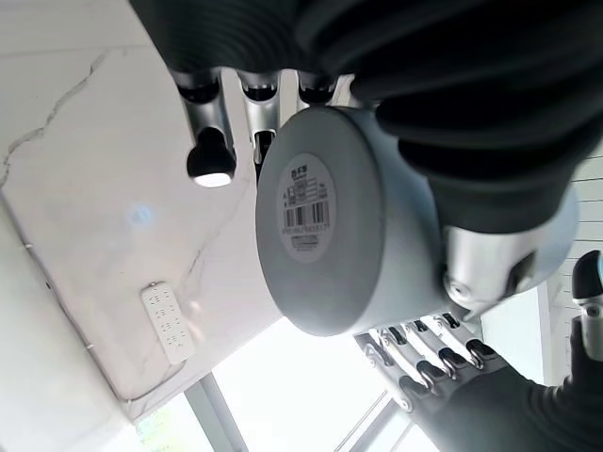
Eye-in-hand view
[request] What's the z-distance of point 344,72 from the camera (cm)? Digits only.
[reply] 6.8
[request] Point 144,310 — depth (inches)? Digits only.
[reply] 27.2
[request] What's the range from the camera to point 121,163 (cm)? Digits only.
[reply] 65.8
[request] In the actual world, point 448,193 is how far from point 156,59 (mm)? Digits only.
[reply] 854
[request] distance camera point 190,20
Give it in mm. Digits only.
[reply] 65
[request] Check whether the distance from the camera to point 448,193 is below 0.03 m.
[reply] No
